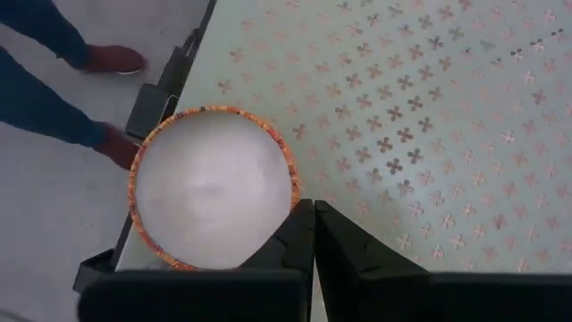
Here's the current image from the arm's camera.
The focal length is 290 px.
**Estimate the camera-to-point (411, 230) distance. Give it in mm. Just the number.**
288

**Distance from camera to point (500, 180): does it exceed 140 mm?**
Yes.

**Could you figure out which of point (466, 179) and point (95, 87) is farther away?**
point (95, 87)

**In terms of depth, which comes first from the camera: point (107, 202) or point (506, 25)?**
point (506, 25)

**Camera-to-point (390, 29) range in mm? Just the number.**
297

